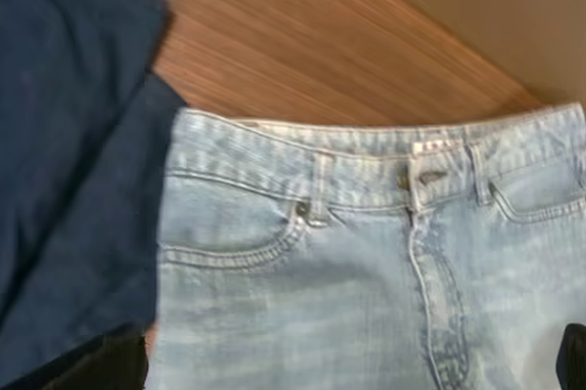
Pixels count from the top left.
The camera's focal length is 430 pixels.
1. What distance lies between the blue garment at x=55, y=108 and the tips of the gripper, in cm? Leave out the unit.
22.6
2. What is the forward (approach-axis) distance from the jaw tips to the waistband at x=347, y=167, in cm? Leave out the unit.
21.2
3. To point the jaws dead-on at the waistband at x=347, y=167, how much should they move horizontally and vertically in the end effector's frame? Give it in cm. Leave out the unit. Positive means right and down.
-0.6, 4.5
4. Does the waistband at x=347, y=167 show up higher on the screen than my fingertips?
yes
